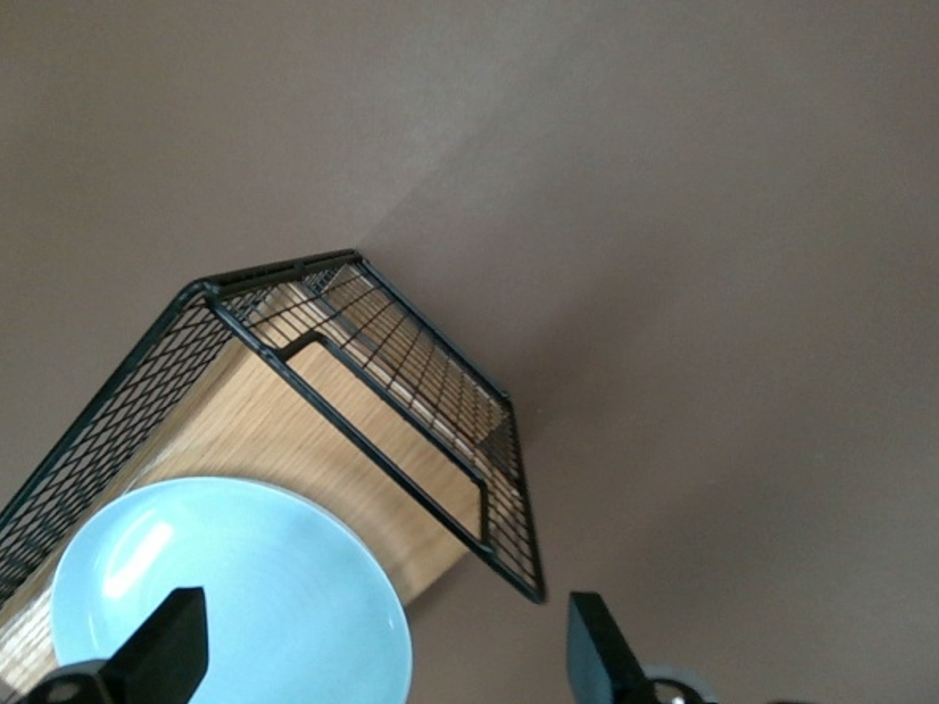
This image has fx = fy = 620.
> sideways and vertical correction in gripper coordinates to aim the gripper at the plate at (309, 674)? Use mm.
It's 54 millimeters to the left and 111 millimeters down.
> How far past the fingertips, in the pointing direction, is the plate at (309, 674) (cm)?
Around 14.7 centimeters forward.
